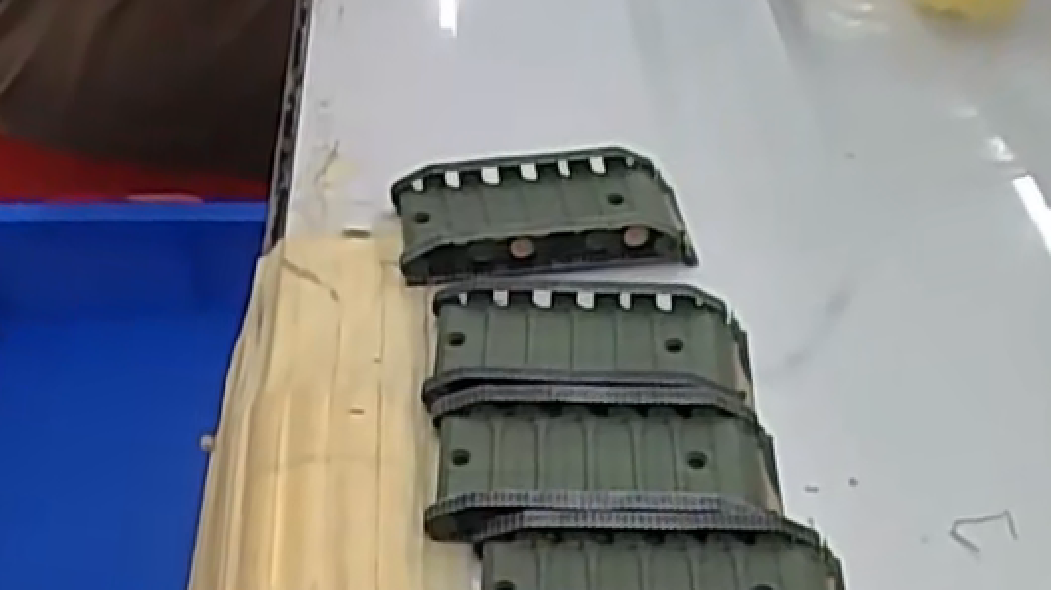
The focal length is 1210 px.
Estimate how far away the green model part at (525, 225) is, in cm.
40.7
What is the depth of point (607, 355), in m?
0.360
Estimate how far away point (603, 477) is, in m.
0.331
